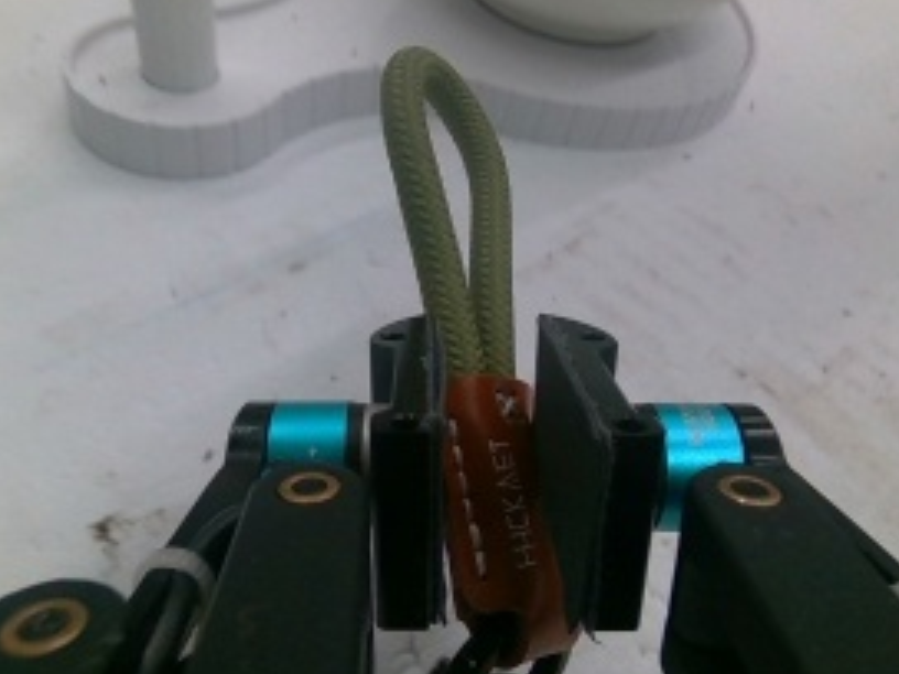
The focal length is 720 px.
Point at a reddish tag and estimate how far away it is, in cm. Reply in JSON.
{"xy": [507, 583], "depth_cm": 9.2}
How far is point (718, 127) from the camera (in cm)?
24.9
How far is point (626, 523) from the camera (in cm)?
8.0
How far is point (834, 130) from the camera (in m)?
0.262
